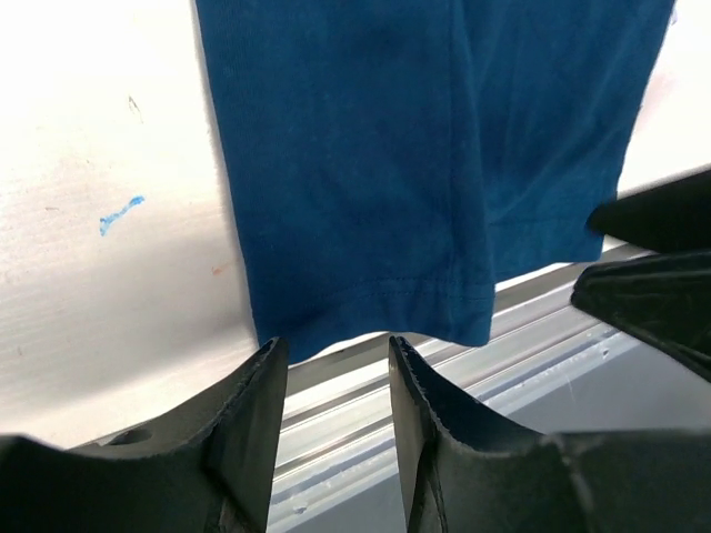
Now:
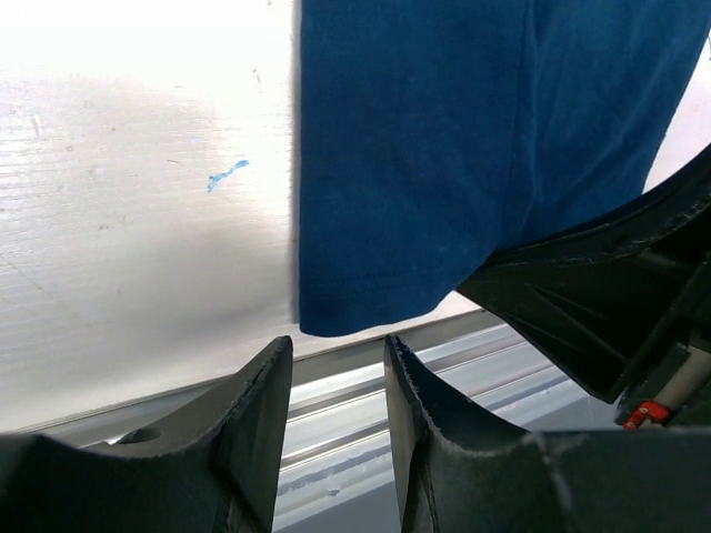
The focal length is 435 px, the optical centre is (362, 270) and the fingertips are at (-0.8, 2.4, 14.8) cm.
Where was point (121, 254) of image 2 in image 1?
[12, 312]
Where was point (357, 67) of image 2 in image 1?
[267, 94]
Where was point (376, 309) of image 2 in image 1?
[332, 326]
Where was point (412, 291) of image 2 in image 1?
[366, 306]
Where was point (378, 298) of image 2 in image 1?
[332, 316]
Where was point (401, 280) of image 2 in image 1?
[352, 296]
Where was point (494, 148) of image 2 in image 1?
[432, 156]
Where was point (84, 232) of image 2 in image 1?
out of view
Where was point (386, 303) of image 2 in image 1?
[341, 320]
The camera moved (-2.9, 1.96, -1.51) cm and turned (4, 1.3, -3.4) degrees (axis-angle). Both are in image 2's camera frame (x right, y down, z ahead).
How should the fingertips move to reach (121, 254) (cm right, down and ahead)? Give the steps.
Match in image 1: (12, 312)
Lens distortion: small
Without the rotation = (12, 312) rotated by (-4, -1.3, 3.4) degrees = (-10, 322)
Shift in x = -10 - 121 = -131 px
Pixels from centre = -10 - 362 = -372 px
Depth = (focal length × move right - pixels from centre × move ahead) / shift = (435 × (-2.9) - (-372) × (-1.51)) / (-131) = (-1261.5 - 561.72) / (-131) = -1823.22 / (-131) = 13.9 cm
Right of the camera = (x - centre x) × depth / focal length = (121 - 362) × 13.9 / 435 = -7.7 cm
Down from the camera = (y - centre y) × depth / focal length = (254 - 270) × 13.9 / 435 = -0.5 cm
Offset = (right, down, depth) - fingertips = (-7.7, -0.5, 13.9) - (-0.8, 2.4, 14.8) = (-6.9, -2.9, -0.9) cm
Between the fingers? no
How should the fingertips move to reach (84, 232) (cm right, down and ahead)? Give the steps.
Match in image 1: out of view, so can't triangulate
Estimated depth ≈ 13.0 cm
Right of the camera = (x - centre x) × depth / focal length = (84 - 362) × 13.0 / 435 = -8.3 cm
Down from the camera = (y - centre y) × depth / focal length = (232 - 270) × 13.0 / 435 = -1.1 cm
Offset = (right, down, depth) - fingertips = (-8.3, -1.1, 13.0) - (-0.8, 2.4, 14.8) = (-7.5, -3.5, -1.8) cm
Between the fingers? no
